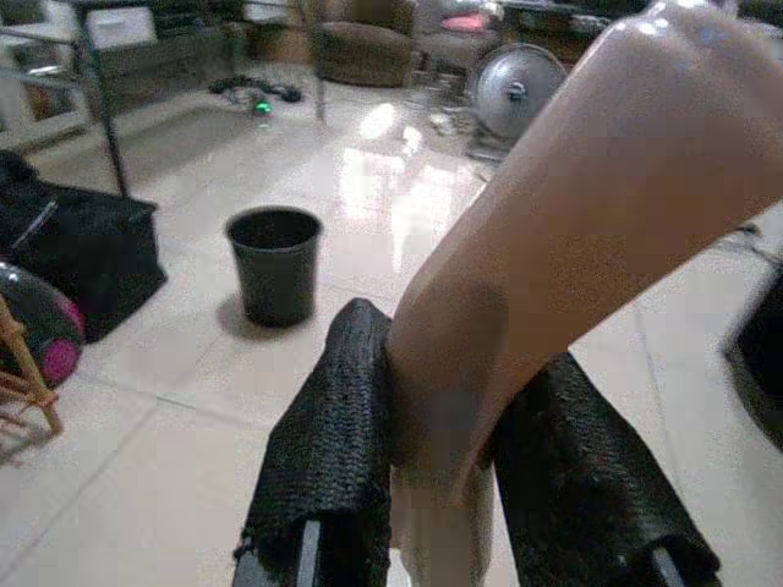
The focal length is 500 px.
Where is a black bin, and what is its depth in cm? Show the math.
Pixel: (289, 257)
Opposite edges: (237, 266), (315, 266)
Apparent size = 315 − 237 = 78 px
True size ≈ 17.1 cm
Depth = focal length × true size ÷ apparent size = 500 × 17.1 ÷ 78 = 109.6 cm
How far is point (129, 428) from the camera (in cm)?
94.7
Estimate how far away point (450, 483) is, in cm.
7.9
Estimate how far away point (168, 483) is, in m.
0.866
